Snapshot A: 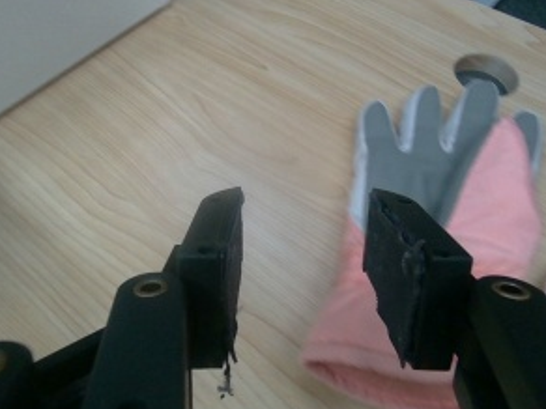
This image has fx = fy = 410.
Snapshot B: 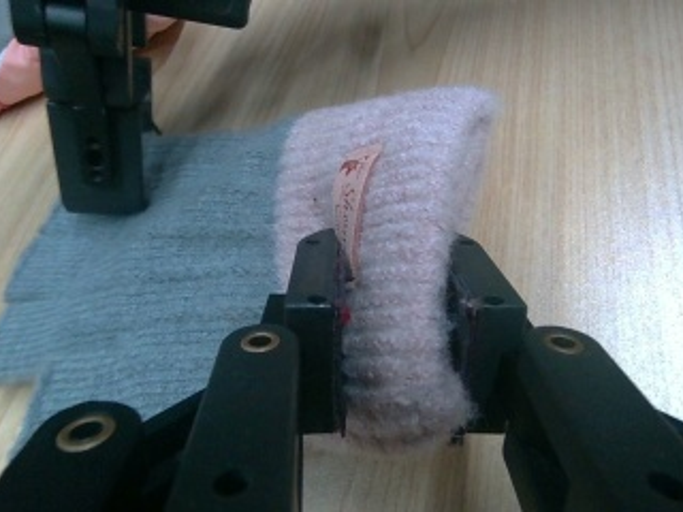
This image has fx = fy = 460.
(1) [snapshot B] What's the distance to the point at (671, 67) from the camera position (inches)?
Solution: 5.4 inches.
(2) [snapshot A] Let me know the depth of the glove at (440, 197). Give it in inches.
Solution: 8.9 inches.
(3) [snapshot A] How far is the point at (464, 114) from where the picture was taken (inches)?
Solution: 10.4 inches.
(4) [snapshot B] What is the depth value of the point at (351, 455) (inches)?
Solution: 4.3 inches.
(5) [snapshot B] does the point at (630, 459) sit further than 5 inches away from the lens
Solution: No.
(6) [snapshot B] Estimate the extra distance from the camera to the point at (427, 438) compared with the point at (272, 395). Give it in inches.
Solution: 1.0 inches.
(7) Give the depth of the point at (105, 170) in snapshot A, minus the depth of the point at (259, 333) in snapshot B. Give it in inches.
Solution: 7.8 inches.
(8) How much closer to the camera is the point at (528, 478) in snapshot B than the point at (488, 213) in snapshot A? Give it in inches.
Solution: 5.4 inches.
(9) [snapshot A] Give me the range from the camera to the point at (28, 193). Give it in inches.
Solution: 10.4 inches.
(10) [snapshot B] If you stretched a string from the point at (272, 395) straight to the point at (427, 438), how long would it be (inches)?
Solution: 1.5 inches.
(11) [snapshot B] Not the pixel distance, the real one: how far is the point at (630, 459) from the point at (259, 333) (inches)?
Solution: 2.0 inches.
